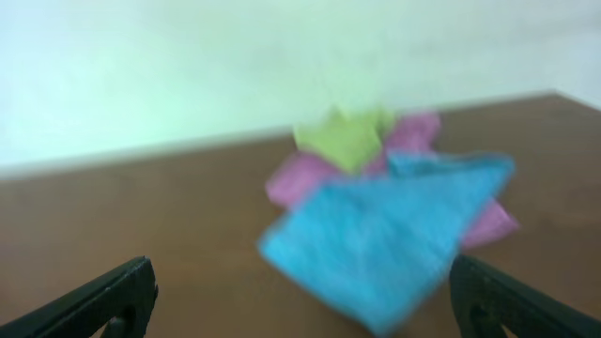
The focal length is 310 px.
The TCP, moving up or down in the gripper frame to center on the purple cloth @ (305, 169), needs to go 13 centimetres down.
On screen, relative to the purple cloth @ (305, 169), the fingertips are lower.
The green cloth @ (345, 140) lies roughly 39 centimetres from the fingertips.
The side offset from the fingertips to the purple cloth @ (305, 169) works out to 1 centimetre right.
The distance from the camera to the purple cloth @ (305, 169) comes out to 48 centimetres.
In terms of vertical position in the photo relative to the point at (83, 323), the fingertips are further up.
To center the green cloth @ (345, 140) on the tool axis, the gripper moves 7 centimetres right and 9 centimetres down.
